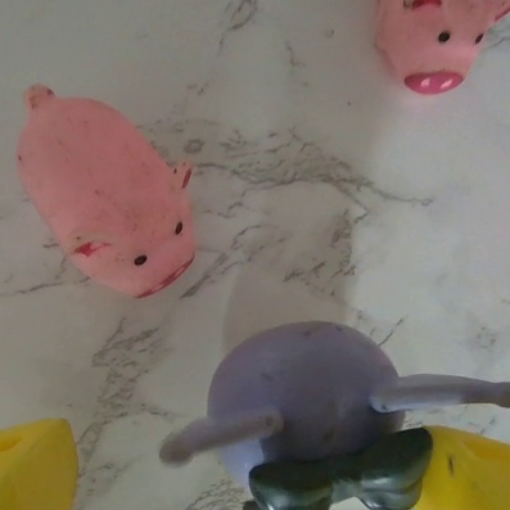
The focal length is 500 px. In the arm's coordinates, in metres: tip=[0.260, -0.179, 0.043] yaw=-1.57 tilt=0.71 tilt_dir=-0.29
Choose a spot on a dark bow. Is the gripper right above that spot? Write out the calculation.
Dark bow: at (290, 497)
Where the gripper would land: (244, 450)
Offset right in the image ~ 0.003 m
Offset up in the image ~ -0.004 m
Image right, in the arm's axes = (cos(yaw), sin(yaw)) = (cos(-1.57), sin(-1.57)) = (0.001, -1.000)
Image up, in the arm's axes = (-sin(yaw), cos(yaw)) = (1.000, 0.001)
Move = offset right * image right + offset up * image up = 0.003 * (0.001, -1.000) + (-0.004) * (1.000, 0.001) = (-0.004, -0.003) m
New position = tip + move = (0.260, -0.179) + (-0.004, -0.003) = (0.256, -0.182) m
Length of the move = sqrt((-0.004)**2 + (-0.003)**2) = 0.005 m
Lined up (within 0.02 m)? 0.005 < 0.02, so yes
